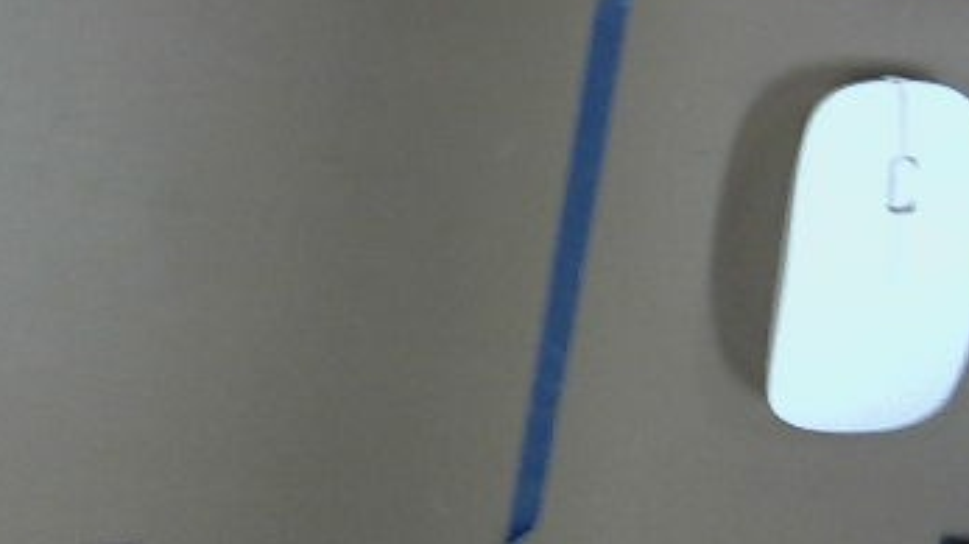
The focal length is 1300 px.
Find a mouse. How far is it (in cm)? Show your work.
Location: (883, 280)
Opposite edges: (860, 432), (912, 79)
Size in the image = sqrt((912 - 860)^2 + (432 - 79)^2) = 357 px
Real size: about 10.9 cm
Depth = focal length * real size / size in the image = 1300 * 10.9 / 357 = 39.7 cm
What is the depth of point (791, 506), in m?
0.42
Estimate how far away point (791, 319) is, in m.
0.37
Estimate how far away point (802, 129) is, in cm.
38.0
